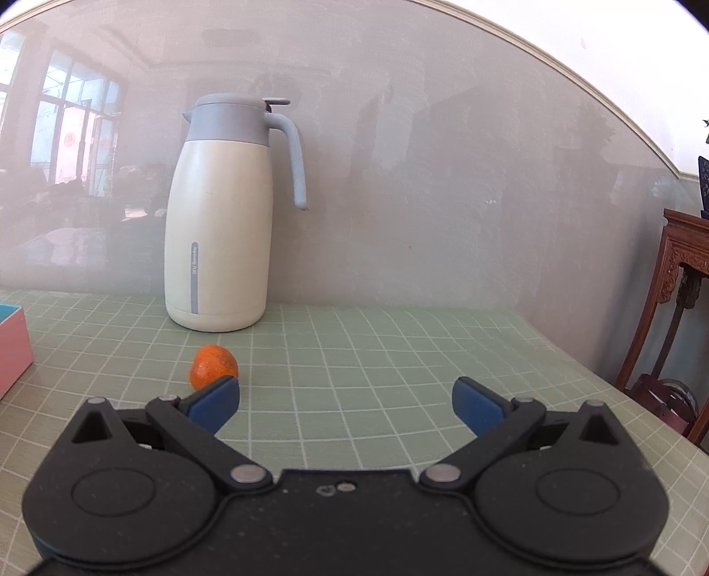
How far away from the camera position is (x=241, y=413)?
0.235m

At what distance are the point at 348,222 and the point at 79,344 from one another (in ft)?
1.272

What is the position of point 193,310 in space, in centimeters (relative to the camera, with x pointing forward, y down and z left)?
(33.1, 1.0, 16.6)

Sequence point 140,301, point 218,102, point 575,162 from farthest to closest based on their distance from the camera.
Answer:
point 575,162
point 140,301
point 218,102

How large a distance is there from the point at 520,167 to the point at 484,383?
1.348 ft

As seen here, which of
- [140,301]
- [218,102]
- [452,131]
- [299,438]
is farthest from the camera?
[452,131]

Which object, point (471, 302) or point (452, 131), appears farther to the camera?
point (471, 302)

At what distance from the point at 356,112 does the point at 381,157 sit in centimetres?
7.8

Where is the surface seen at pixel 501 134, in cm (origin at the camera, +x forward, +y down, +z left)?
(47.5, -29.0, -26.9)

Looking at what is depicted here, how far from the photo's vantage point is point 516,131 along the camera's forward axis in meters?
0.477

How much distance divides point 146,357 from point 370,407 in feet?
0.719

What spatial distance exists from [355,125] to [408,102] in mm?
95

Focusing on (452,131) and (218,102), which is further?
(452,131)

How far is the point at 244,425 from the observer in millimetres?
223

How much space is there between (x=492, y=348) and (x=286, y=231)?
32.9 centimetres

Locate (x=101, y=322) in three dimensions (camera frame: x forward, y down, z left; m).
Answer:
(0.314, 0.026, 0.294)

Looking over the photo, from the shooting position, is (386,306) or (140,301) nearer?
(140,301)

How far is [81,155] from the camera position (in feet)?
1.120

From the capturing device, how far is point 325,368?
31.7 centimetres

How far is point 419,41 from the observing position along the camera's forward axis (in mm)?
395

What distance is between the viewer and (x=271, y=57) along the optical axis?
367mm

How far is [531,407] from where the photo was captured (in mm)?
80

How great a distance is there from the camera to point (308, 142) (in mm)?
422
